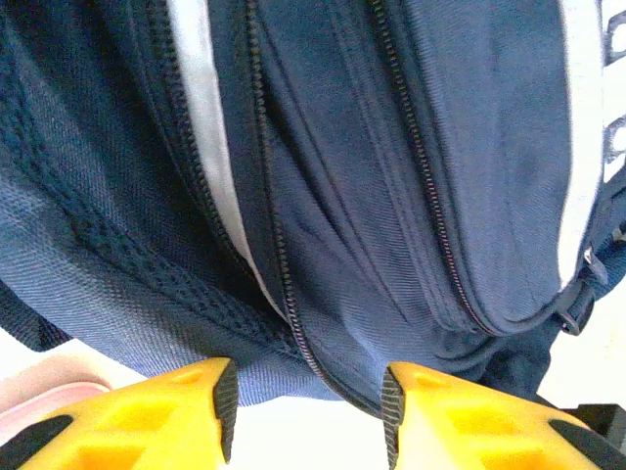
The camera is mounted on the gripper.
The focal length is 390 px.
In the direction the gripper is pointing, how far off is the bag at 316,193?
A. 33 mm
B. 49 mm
A

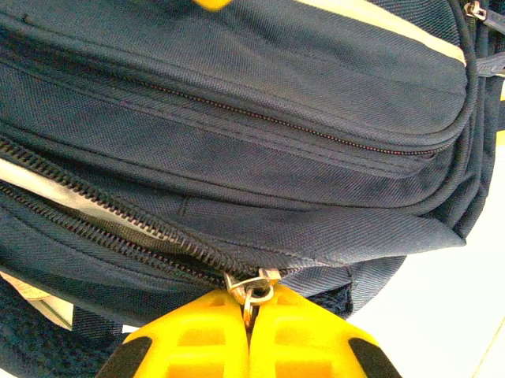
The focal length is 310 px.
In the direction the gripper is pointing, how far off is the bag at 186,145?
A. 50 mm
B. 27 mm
B

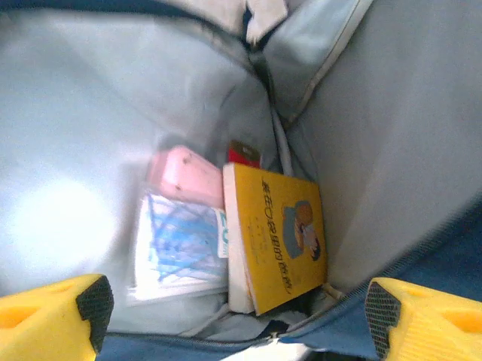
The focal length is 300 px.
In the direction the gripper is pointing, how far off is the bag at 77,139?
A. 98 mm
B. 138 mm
B

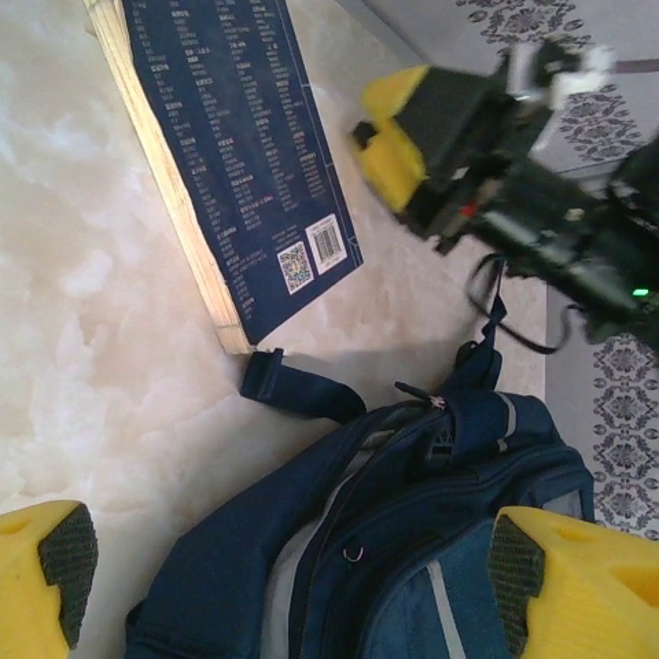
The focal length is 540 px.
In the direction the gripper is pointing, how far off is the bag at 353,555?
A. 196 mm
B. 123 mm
B

